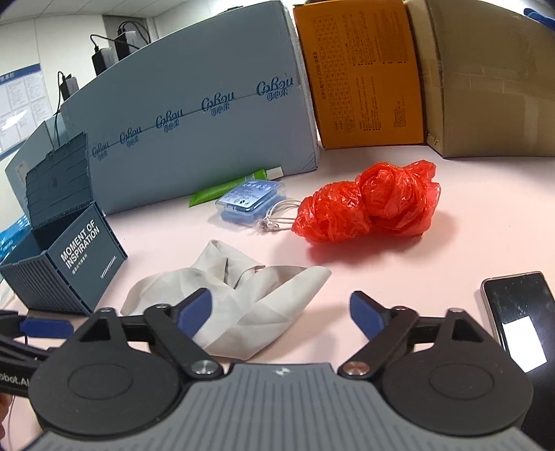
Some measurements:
Is the distance from the camera to pixel (x=335, y=165) smaller than the distance from the camera to the storage box at (x=69, y=271)? (yes/no) -> No
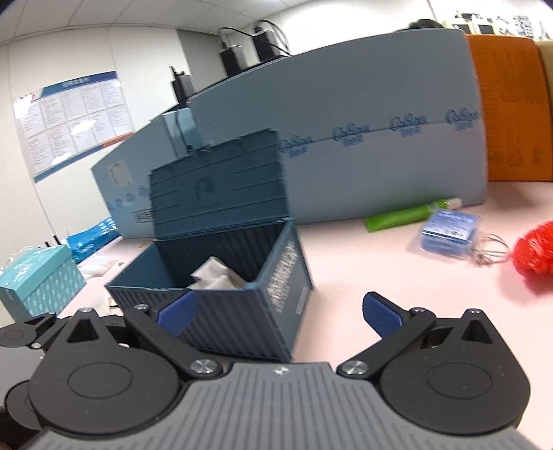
Is the distance from the camera to the dark blue ribbed storage box at (x=221, y=311) smaller than the distance from the camera to the small blue case at (x=449, y=234)? (yes/no) -> Yes
